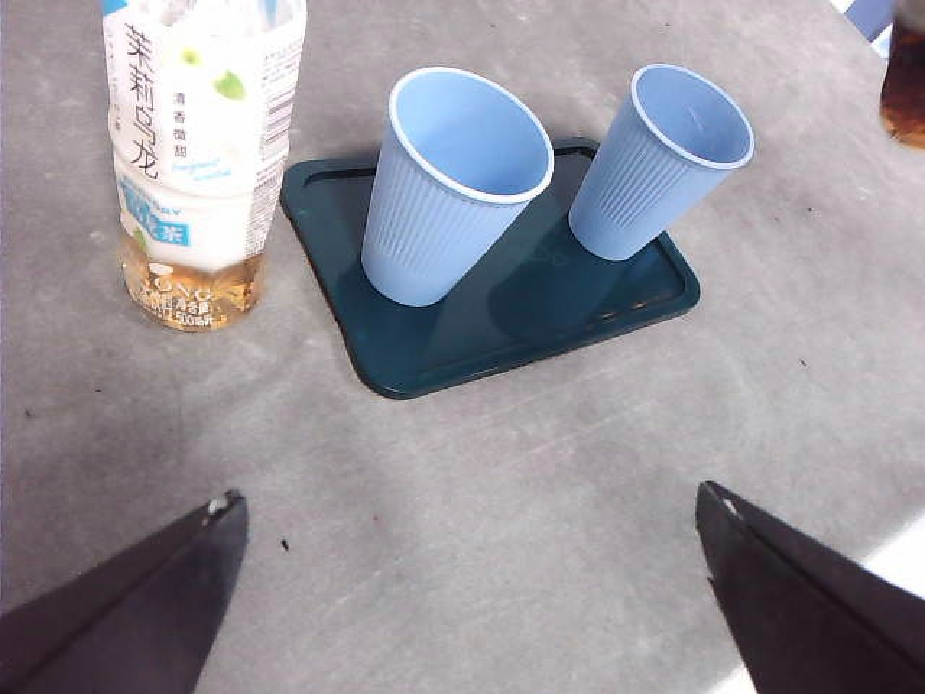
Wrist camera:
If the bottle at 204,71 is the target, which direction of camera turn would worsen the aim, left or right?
right
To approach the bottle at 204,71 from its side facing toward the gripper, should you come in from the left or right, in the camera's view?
right
